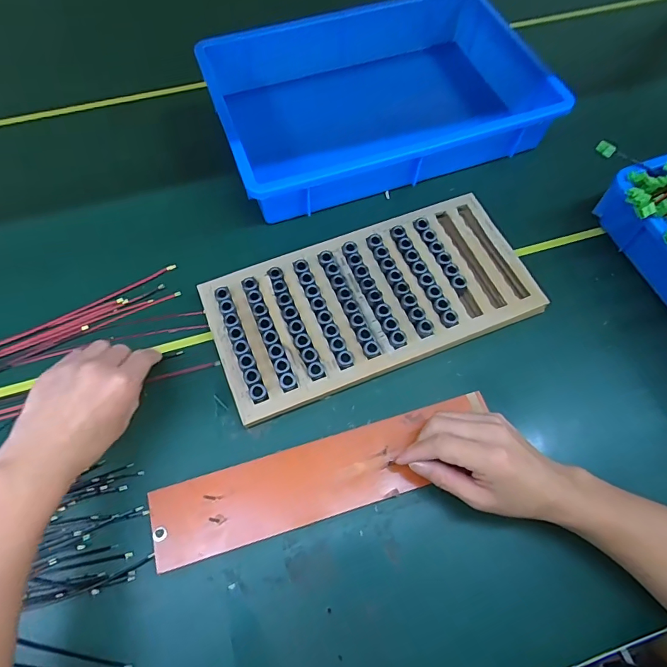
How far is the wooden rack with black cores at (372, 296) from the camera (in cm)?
49.5
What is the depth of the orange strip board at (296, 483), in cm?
41.7
